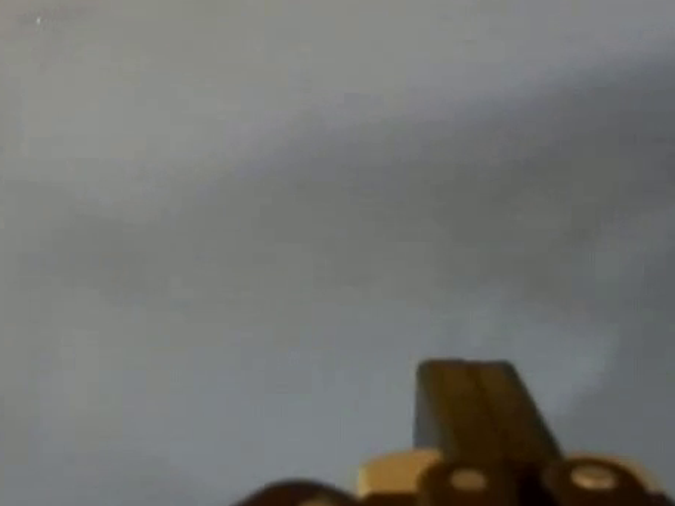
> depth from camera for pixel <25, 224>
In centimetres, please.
Close to 54.8 centimetres.
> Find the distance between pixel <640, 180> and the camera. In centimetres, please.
That's 48.5 centimetres.
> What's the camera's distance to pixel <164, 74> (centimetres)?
About 72.6 centimetres from the camera.
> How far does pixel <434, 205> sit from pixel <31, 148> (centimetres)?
Best guess: 27.7 centimetres.
